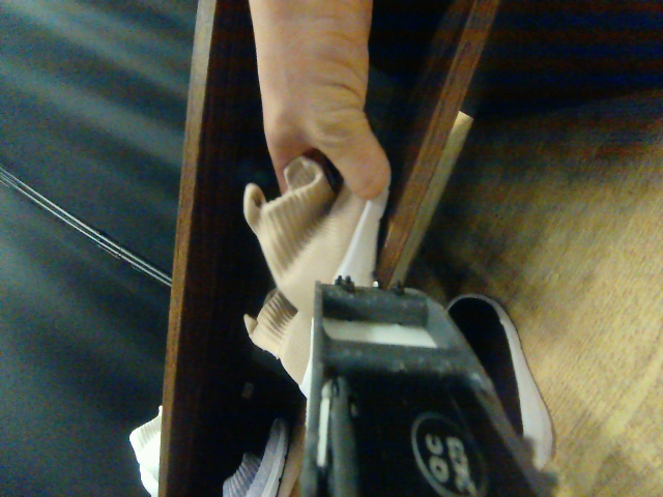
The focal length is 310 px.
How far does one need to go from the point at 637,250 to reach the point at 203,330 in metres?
0.261

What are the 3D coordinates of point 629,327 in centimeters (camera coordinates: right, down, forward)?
(14.8, 4.7, 13.9)

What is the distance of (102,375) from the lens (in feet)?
1.736

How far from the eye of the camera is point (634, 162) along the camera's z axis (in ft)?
0.524

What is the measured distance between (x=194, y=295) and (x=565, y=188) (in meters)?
0.256

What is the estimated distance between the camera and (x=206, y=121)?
16.2 centimetres

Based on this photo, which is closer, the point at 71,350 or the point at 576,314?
the point at 576,314

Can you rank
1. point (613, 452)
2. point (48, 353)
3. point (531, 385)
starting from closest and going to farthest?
point (613, 452), point (531, 385), point (48, 353)

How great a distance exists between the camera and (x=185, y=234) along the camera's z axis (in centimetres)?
18.7

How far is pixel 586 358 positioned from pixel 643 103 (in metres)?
0.141

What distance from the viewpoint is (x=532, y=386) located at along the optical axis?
0.183 m

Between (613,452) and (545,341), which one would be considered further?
(545,341)

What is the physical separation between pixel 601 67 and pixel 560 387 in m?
0.174

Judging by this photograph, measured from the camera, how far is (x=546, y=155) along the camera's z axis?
0.755 ft

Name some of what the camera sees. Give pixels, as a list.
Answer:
- ribbed collar (301,224)

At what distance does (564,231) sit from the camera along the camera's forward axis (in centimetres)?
19.3

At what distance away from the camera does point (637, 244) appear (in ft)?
0.480

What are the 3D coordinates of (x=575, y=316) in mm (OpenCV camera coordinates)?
(148, 50, 170)
